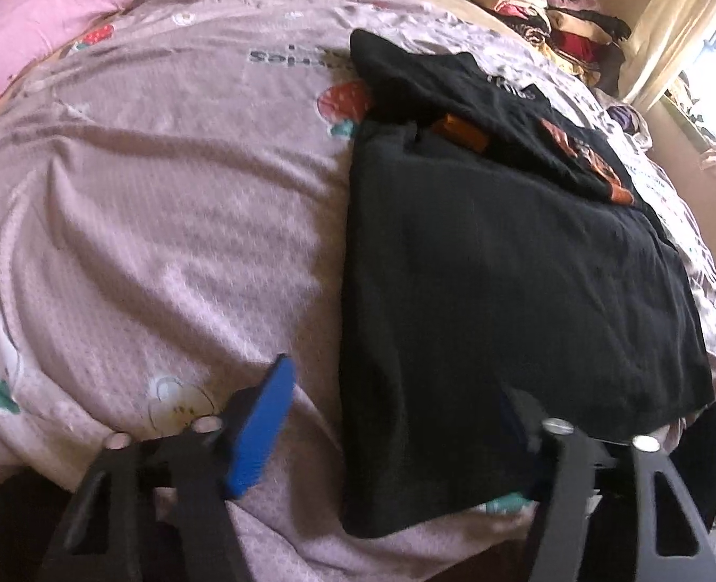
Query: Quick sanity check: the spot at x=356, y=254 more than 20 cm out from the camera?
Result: No
